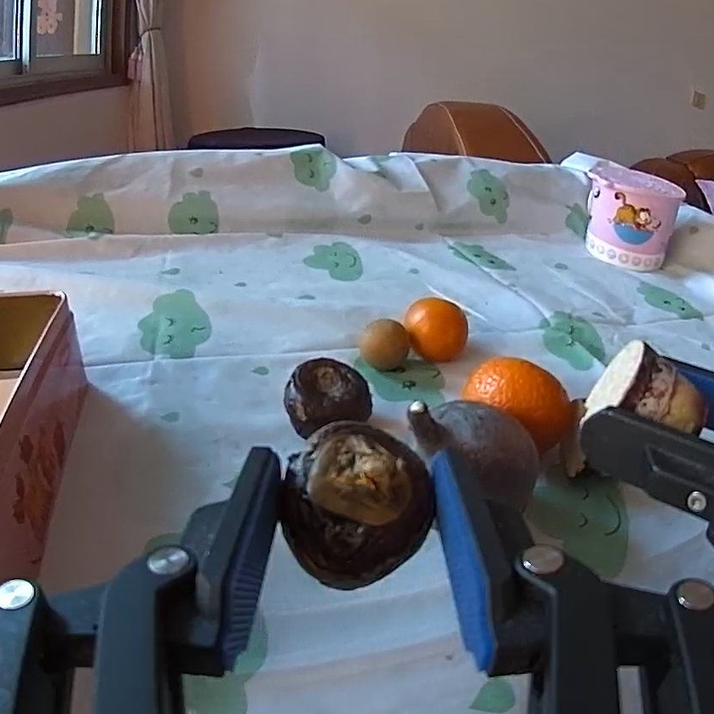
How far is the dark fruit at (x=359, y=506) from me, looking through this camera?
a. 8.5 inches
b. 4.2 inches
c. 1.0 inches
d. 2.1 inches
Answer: b.
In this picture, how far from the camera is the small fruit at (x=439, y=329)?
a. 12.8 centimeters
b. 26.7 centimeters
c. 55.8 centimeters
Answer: b.
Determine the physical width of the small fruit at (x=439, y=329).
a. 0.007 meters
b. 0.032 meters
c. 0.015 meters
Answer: b.
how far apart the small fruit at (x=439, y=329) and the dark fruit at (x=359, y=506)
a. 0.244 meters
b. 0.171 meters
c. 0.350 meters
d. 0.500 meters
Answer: b.
